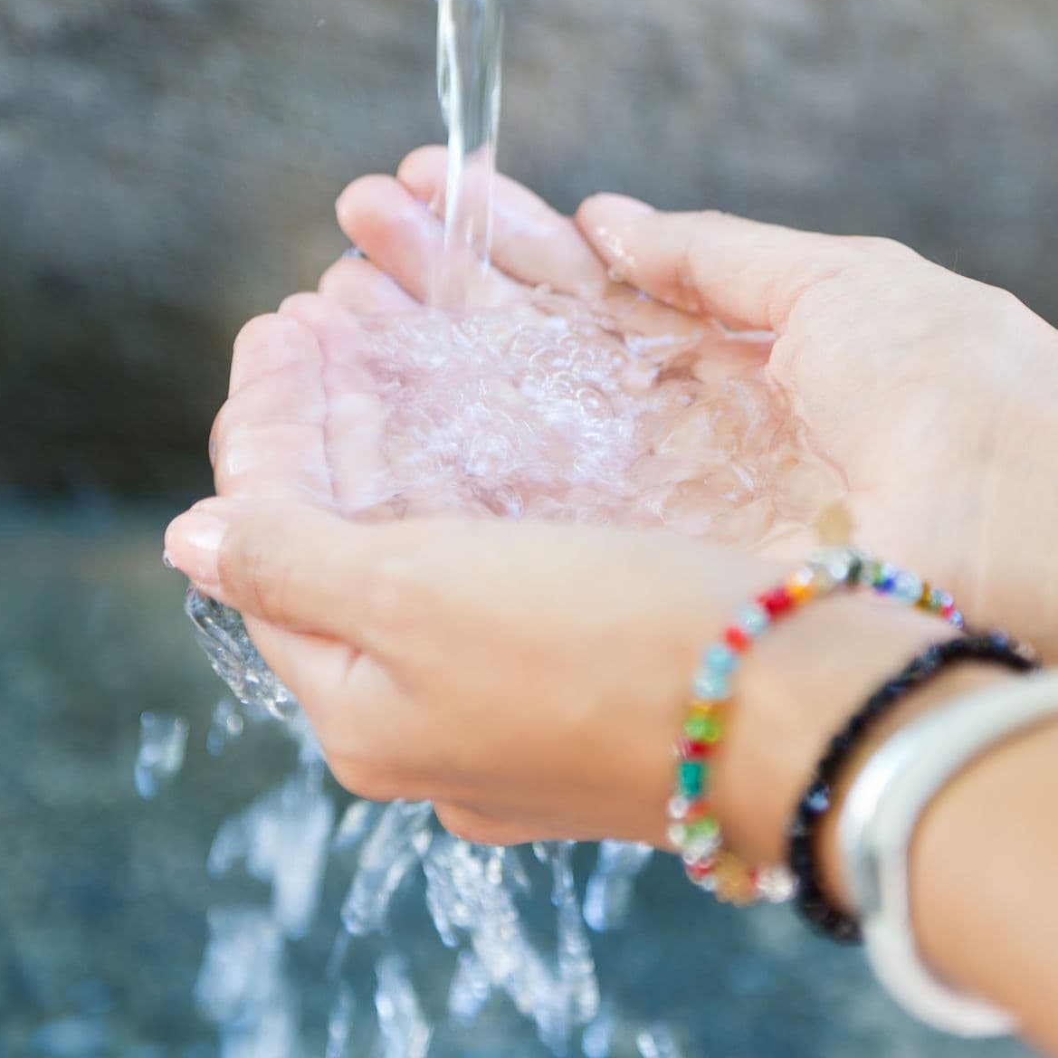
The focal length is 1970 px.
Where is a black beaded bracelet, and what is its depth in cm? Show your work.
Pixel: (842, 751)
Edges: (800, 908), (963, 636)
Size in pixels = √((963 - 800)² + (908 - 636)²) = 317 px
Actual size ≈ 5.6 cm
Distance = focal length × actual size / size in pixels = 1970 × 5.6 / 317 = 34.8 cm
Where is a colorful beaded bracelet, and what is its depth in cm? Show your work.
Pixel: (717, 697)
Edges: (685, 867), (848, 548)
Size in pixels = √((848 - 685)² + (867 - 548)²) = 358 px
Actual size ≈ 6.7 cm
Distance = focal length × actual size / size in pixels = 1970 × 6.7 / 358 = 36.9 cm
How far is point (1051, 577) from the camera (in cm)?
47.2
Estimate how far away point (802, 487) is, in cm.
52.4
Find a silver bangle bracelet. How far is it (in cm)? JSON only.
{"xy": [927, 776], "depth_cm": 33.1}
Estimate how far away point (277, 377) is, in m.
0.531
